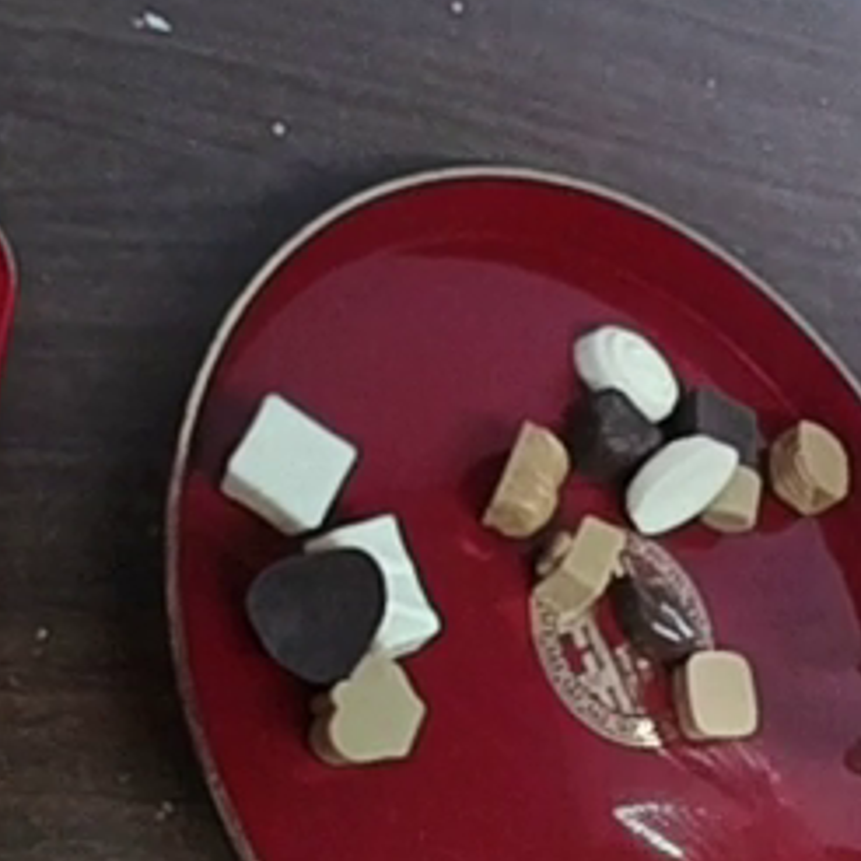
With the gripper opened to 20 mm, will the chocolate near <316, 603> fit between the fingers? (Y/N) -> N
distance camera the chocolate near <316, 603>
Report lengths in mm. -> Maybe 273 mm.
